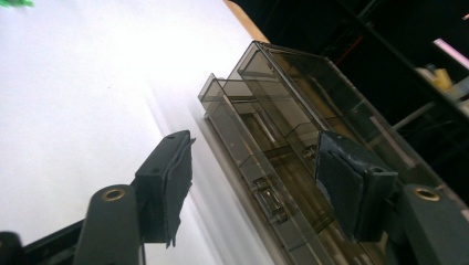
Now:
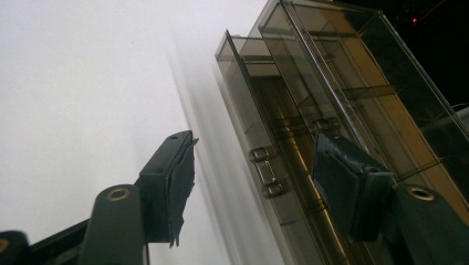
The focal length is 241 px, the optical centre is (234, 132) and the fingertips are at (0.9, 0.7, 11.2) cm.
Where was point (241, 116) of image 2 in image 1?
[232, 151]
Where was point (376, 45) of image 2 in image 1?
[328, 85]
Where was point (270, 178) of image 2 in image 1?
[274, 205]
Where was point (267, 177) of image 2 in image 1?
[271, 204]
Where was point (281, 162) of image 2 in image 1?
[283, 186]
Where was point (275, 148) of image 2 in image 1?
[276, 174]
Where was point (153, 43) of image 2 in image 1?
[130, 88]
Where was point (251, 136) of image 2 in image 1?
[248, 168]
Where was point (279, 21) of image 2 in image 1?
[255, 65]
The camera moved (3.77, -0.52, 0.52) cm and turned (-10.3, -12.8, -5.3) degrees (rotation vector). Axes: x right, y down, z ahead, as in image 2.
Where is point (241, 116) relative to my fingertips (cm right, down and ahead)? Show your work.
Match in image 1: (232, 151)
Lens distortion: small
Without the rotation = (232, 151) rotated by (10.3, 12.8, 5.3) degrees = (287, 110)
Parallax in x = 287 - 241 = 46 px
Pixels from centre = 287 - 234 = 53 px
Depth = (focal length * move right - pixels from centre * move ahead) / parallax = (241 * 3.77 - 53 * 0.52) / 46 = (908.57 - 27.56) / 46 = 881.01 / 46 = 19.2 cm
Right of the camera = (x - centre x) * depth / focal length = (241 - 234) * 19.2 / 241 = 0.6 cm
Down from the camera = (y - centre y) * depth / focal length = (116 - 132) * 19.2 / 241 = -1.3 cm
From the fingertips = (right, down, depth) - fingertips = (0.6, -1.3, 19.2) - (0.9, 0.7, 11.2) = (-0.3, -2.0, 8.0) cm
If I closed now, would that point be between the fingertips? no
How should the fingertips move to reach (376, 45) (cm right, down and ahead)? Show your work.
Match in image 1: (328, 85)
Lens distortion: small
Without the rotation = (328, 85) rotated by (10.3, 12.8, 5.3) degrees = (412, 42)
Parallax in x = 412 - 376 = 36 px
Pixels from centre = 412 - 234 = 178 px
Depth = (focal length * move right - pixels from centre * move ahead) / parallax = (241 * 3.77 - 178 * 0.52) / 36 = (908.57 - 92.56) / 36 = 816.01 / 36 = 22.7 cm
Right of the camera: about 13.6 cm
Down from the camera: about -8.3 cm
From the fingertips = (right, down, depth) - fingertips = (13.6, -8.3, 22.7) - (0.9, 0.7, 11.2) = (12.7, -9.0, 11.5) cm
If I closed now, would that point be between the fingertips? no
